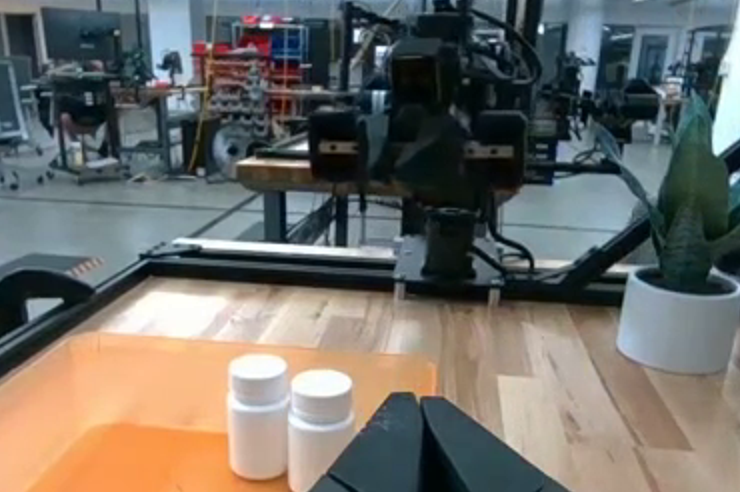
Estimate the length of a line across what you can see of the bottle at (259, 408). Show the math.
Real span ≈ 7.8 cm
Edge pixels: (259, 355), (259, 479)
Span in the image = 479 - 355 = 124 px
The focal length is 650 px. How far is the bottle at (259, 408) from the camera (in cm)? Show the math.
Distance from the camera = focal length × real span / span in the image = 650 × 7.8 / 124 = 40.9 cm
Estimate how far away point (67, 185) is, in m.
5.116
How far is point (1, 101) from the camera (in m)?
4.549
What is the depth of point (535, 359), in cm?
59.9
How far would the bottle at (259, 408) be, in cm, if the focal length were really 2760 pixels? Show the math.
Distance from the camera = focal length × real span / span in the image = 2760 × 7.8 / 124 = 173.6 cm
